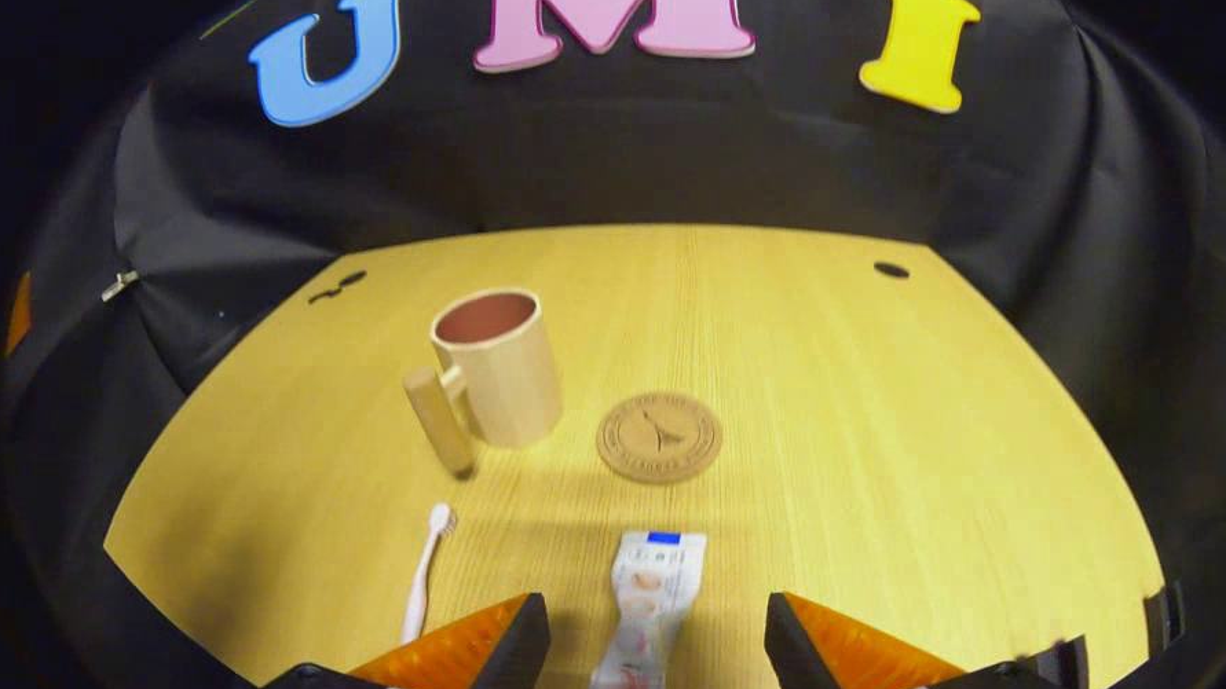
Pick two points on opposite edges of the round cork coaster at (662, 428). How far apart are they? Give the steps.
Physical span ≈ 9.0 cm
Opposite edges: (597, 438), (720, 438)
Apparent span = 720 - 597 = 123 px
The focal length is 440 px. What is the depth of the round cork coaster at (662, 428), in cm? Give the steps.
Depth = focal length * physical span / apparent span = 440 * 9.0 / 123 = 32.2 cm
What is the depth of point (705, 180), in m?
0.564
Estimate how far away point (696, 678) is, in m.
0.191
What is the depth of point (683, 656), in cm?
20.1
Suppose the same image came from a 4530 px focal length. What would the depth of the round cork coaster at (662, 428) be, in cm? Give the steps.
Depth = focal length * physical span / apparent span = 4530 * 9.0 / 123 = 331.5 cm
